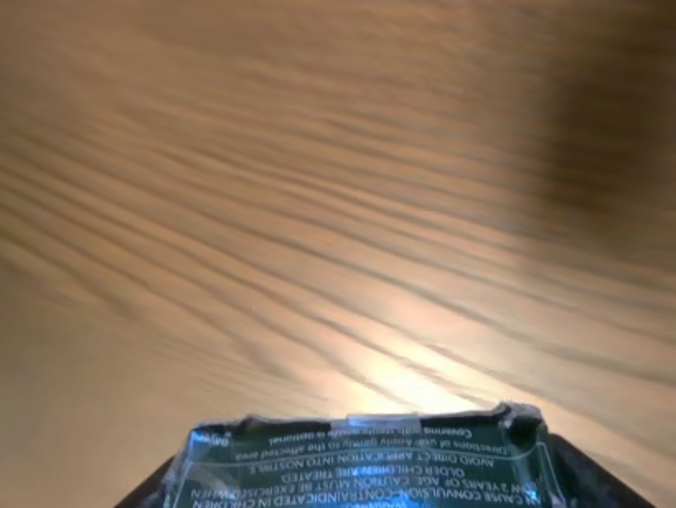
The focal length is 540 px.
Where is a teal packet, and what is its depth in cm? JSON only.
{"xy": [408, 503], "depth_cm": 6.6}
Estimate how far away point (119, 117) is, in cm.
24.6
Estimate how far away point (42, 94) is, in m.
0.26
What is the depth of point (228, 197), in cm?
23.2
